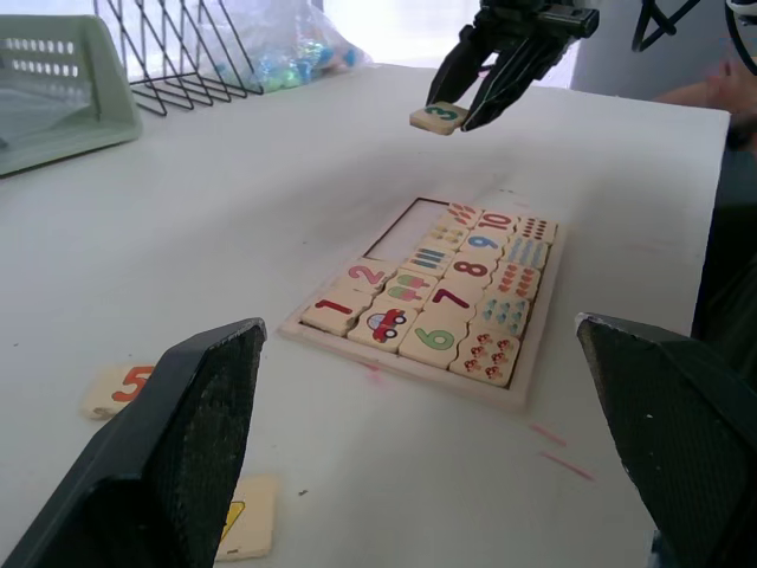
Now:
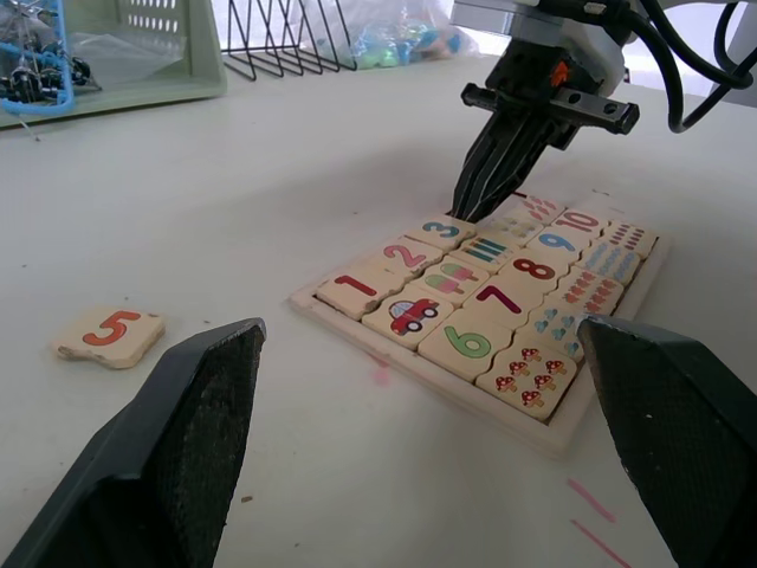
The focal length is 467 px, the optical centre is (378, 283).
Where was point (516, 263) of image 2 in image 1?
[455, 266]
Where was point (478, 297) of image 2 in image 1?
[434, 300]
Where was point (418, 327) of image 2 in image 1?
[394, 333]
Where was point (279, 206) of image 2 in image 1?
[240, 245]
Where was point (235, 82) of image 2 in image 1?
[147, 120]
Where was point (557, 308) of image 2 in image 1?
[495, 298]
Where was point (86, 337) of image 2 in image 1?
[115, 395]
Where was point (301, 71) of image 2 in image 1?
[210, 101]
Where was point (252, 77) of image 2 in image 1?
[162, 113]
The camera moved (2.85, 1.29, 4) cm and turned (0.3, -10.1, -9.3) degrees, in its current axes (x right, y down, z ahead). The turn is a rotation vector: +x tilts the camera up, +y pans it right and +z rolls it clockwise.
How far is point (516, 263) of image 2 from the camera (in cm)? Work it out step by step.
Same point in image 1: (455, 266)
Lens distortion: small
Without the rotation = (455, 266) rotated by (-0.3, 10.1, 9.3) degrees = (544, 288)
Shift in x = 544 - 516 = 28 px
Pixels from centre = 544 - 378 = 166 px
Depth = (focal length * move right - pixels from centre * move ahead) / shift = (467 * 2.85 - 166 * 4) / 28 = (1330.95 - 664) / 28 = 666.95 / 28 = 23.8 cm
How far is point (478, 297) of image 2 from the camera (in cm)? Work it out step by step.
Same point in image 1: (434, 300)
Lens distortion: small
Without the rotation = (434, 300) rotated by (-0.3, 10.1, 9.3) degrees = (516, 319)
Shift in x = 516 - 478 = 38 px
Pixels from centre = 516 - 378 = 138 px
Depth = (focal length * move right - pixels from centre * move ahead) / shift = (467 * 2.85 - 138 * 4) / 38 = (1330.95 - 552) / 38 = 778.95 / 38 = 20.5 cm
